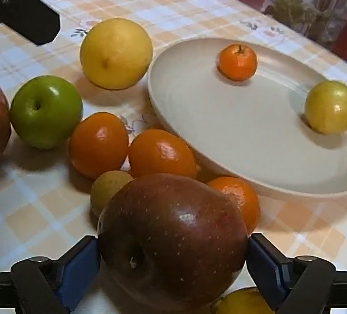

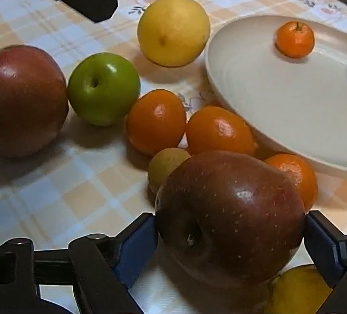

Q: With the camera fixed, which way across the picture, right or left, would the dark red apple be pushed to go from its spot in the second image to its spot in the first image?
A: left
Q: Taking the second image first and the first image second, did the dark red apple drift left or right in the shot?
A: left
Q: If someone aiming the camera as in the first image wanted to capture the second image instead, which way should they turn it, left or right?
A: left
